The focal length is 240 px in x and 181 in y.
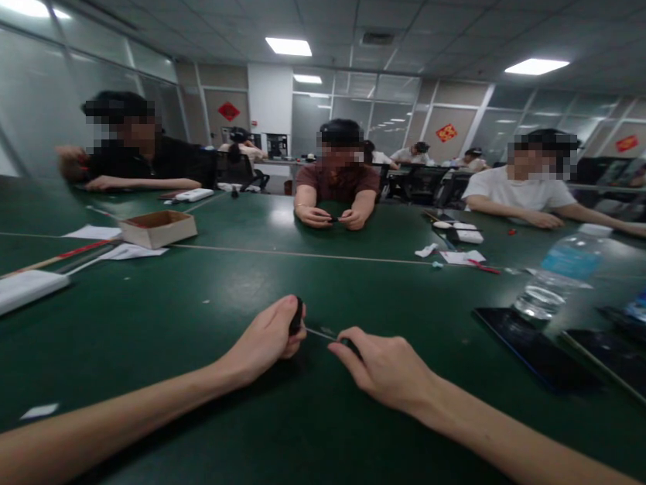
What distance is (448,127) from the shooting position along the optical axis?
4964mm

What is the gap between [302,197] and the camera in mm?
937

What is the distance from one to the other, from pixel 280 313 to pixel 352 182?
934mm

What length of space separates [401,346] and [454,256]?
453 millimetres

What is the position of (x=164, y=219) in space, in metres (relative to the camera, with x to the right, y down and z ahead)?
(-0.420, -0.085, 0.653)

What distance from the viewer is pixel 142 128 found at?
1135 millimetres

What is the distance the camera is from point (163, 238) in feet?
1.908

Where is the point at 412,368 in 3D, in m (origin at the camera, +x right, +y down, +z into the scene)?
(0.097, 0.178, 0.265)

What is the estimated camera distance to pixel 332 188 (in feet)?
3.729

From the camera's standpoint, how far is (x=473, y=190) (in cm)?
121.7

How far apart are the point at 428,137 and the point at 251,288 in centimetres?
634.2

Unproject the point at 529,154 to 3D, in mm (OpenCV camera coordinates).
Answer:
(974, -553, 1058)

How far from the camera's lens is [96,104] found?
1.089 m

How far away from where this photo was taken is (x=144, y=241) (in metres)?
0.568

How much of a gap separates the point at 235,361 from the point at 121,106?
1545 mm

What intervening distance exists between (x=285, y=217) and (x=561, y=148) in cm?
136.3

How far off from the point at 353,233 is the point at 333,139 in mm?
577

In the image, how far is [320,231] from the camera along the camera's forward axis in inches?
29.44
